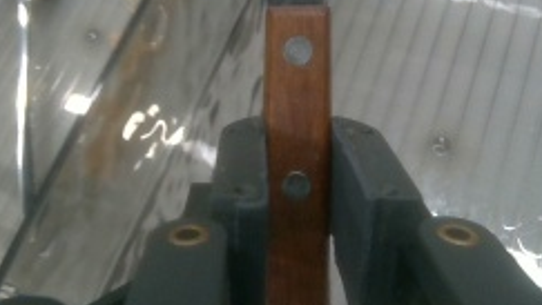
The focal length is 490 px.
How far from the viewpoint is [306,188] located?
0.087 m

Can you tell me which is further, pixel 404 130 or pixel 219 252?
pixel 404 130

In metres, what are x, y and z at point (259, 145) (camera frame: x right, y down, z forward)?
(-0.002, -0.001, 0.084)

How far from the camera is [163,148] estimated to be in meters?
0.214

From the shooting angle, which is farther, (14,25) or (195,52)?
(14,25)

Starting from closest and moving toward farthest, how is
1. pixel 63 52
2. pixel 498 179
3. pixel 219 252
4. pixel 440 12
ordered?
pixel 219 252 → pixel 498 179 → pixel 440 12 → pixel 63 52

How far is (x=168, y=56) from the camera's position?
19.1 centimetres

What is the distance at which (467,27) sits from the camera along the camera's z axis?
22.8cm

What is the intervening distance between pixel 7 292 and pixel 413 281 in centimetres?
12.6

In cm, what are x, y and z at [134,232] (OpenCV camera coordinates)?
(-6.0, 3.5, 21.4)

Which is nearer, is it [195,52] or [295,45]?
[295,45]

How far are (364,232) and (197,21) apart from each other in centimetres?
15.6

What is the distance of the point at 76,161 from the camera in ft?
0.517

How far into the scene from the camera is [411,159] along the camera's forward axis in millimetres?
211

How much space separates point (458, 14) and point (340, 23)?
5.6 cm

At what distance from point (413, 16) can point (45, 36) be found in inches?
7.82

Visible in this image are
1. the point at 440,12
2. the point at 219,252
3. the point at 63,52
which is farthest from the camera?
the point at 63,52

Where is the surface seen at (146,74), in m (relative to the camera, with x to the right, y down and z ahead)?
(-0.047, -0.030, 0.180)

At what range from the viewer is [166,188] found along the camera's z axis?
0.750ft

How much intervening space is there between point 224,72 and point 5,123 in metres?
0.120

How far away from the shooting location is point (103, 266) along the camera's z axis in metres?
0.197

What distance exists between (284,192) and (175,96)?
132 millimetres

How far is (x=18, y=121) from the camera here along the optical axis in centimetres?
24.9
